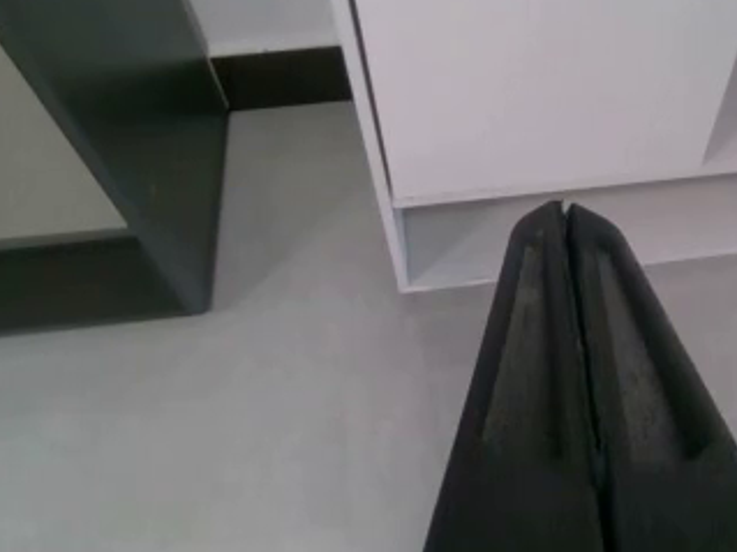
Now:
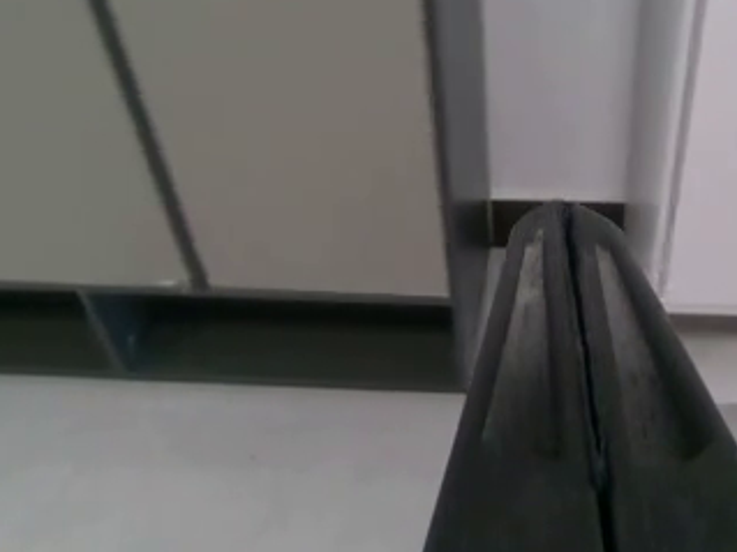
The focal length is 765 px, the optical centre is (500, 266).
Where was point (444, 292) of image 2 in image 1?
[115, 222]
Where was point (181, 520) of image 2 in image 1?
out of view
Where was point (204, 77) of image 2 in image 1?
out of view
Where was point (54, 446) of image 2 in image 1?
out of view
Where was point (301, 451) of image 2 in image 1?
[3, 421]
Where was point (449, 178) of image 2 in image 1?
[48, 93]
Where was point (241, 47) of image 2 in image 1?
out of view
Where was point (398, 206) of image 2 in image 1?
out of view
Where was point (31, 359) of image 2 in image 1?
out of view
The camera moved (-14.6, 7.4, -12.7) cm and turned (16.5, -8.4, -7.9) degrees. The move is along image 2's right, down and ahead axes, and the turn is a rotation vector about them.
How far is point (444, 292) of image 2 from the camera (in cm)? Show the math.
Same point in image 1: (115, 222)
Lens distortion: small
With the camera's turn undone = (115, 222) rotated by (-16.5, 8.4, 7.9) degrees = (237, 398)
Shift in x = 237 - 444 = -207 px
Pixels from centre = 237 - 500 = -263 px
Depth = (focal length · move right - pixels from centre · move ahead) / shift = (765 · (-14.6) - (-263) · (-12.7)) / (-207) = (-11169 - 3340.1) / (-207) = -14509.1 / (-207) = 70.1 cm
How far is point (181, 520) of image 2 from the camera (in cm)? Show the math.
Same point in image 1: out of view, so can't triangulate
Depth by eye ≈ 69.9 cm
